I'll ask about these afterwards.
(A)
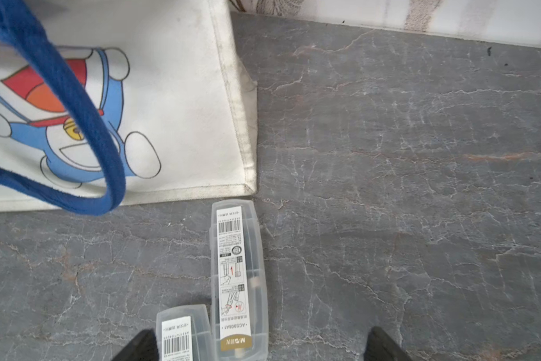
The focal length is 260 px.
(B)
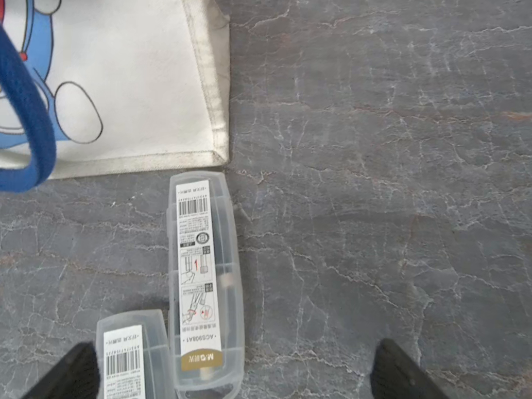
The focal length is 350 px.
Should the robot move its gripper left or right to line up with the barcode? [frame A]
left
